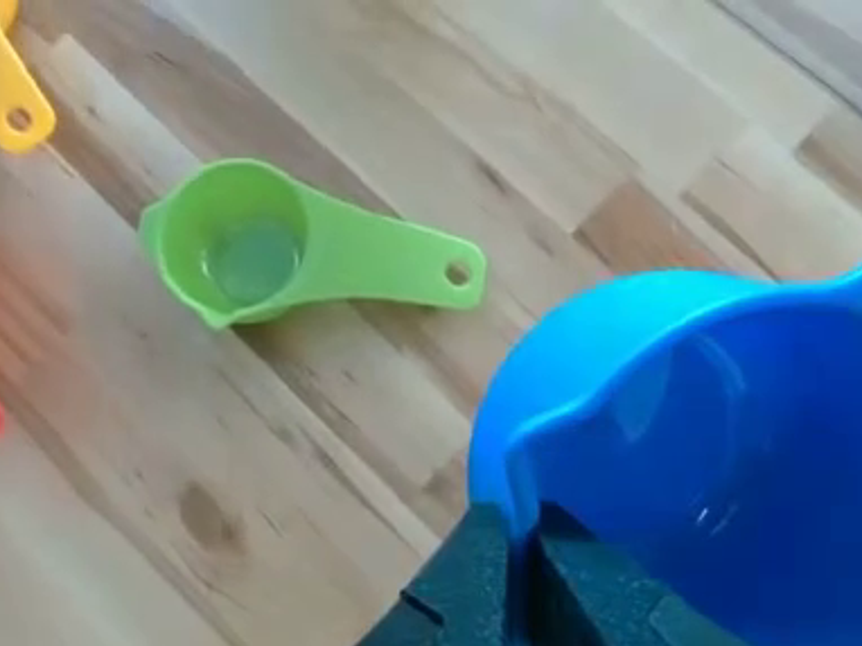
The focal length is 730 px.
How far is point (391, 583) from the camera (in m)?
0.30
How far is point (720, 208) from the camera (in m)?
0.31
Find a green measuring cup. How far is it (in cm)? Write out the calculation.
Position in the image: (260, 247)
Edges: (148, 251), (425, 228)
Size in the image = √((425 - 148)² + (251 - 228)²) = 278 px
Actual size ≈ 11.3 cm
Depth = focal length × actual size / size in the image = 730 × 11.3 / 278 = 29.7 cm
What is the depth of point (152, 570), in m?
0.32
